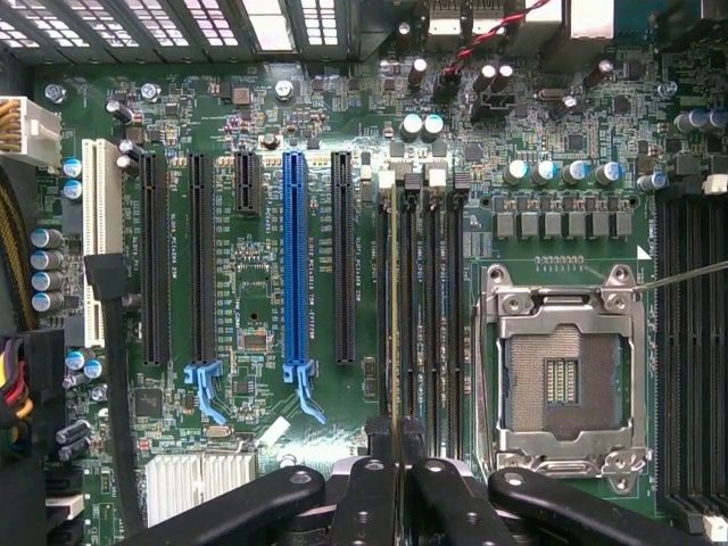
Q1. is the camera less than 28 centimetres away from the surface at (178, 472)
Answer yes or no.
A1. yes

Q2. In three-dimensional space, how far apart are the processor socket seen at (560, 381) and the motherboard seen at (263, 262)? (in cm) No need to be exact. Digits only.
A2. 14

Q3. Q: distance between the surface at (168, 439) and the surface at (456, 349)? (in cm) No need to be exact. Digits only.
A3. 14

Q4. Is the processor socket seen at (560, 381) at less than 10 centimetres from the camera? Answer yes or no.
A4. no

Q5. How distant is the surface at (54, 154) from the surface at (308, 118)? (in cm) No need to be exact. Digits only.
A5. 11

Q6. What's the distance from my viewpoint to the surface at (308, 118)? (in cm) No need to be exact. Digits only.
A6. 20

